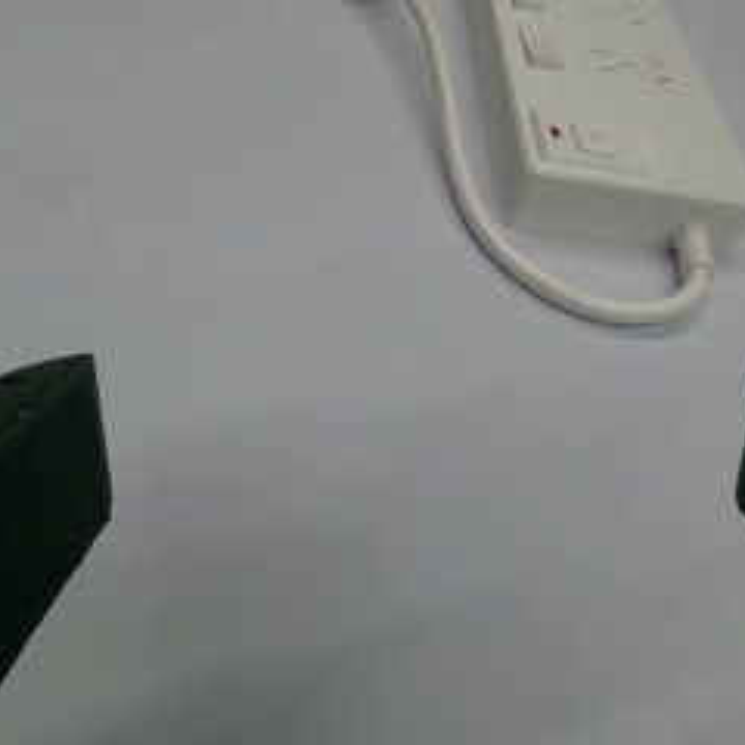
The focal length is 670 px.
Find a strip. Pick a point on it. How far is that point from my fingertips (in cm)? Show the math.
Where the fingertips would meet: pixel (440, 411), depth ≈ 11.2 cm
Strip: pixel (613, 107), depth ≈ 24.2 cm
Forward = object depth − fingertip depth = 24.2 − 11.2 = 13.0 cm
Right of the fingertips ≈ 7.5 cm
Down from the fingertips ≈ -10.2 cm
Distance = √(forward² + right² + down²) = √(13.0² + 7.5² + (-10.2)²) = 18.1 cm
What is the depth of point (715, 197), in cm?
22.1
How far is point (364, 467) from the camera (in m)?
0.169
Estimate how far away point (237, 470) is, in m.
0.164
